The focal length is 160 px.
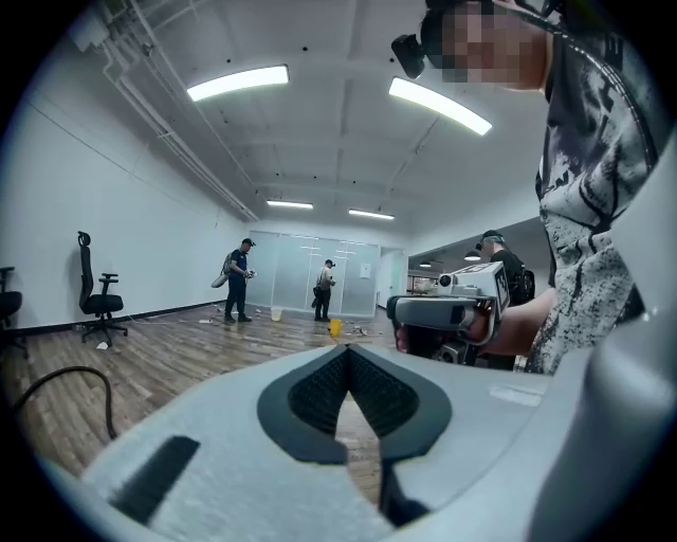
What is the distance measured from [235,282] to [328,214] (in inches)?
136.68

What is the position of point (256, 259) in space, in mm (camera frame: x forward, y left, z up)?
(4698, 2771, 247)

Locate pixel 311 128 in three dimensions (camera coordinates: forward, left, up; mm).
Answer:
(2426, 613, 2627)

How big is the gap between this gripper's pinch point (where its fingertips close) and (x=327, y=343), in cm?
264.9

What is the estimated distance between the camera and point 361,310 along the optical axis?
4.94 m

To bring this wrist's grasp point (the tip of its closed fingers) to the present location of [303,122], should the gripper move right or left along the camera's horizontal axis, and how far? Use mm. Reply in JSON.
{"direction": "left", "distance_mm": 755}

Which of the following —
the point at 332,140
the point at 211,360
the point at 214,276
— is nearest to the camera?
the point at 211,360

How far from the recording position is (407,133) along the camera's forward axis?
2335 millimetres

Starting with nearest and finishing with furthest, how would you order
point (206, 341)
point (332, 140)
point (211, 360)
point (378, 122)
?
point (211, 360) < point (206, 341) < point (378, 122) < point (332, 140)

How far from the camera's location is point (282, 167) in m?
3.58

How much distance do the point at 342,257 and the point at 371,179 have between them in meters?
2.44

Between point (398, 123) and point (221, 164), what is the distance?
12.306 feet

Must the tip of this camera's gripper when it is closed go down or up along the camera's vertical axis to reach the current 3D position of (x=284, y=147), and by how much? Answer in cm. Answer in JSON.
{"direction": "up", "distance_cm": 266.9}

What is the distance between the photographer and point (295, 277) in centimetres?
479.7

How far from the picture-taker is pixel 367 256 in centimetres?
511.3

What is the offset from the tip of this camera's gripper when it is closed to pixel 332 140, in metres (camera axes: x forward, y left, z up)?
(2.603, 0.236, 2.616)

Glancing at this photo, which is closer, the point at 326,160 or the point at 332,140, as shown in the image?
the point at 332,140

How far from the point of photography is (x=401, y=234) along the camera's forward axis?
5.26 m

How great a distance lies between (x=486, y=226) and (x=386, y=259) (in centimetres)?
327.0

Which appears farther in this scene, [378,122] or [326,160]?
[326,160]

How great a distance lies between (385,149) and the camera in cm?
282.5

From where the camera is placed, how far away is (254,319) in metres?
3.09

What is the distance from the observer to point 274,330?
265.8 cm

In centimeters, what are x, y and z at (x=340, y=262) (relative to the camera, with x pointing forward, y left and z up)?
(499.1, 12.1, 17.9)

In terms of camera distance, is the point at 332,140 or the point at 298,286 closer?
the point at 332,140

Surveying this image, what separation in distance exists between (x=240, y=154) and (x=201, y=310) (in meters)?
3.72

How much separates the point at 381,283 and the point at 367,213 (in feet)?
8.01
